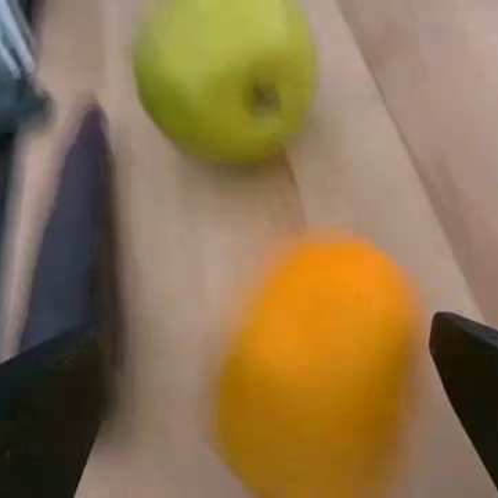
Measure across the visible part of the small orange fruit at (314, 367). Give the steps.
Actual size: about 4.9 cm
Endpoints: (226, 356), (411, 381)
Size in pixels = sqrt((411 - 226)^2 + (381 - 356)^2) = 187 px
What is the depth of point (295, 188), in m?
0.190
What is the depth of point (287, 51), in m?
0.170
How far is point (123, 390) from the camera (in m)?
0.174
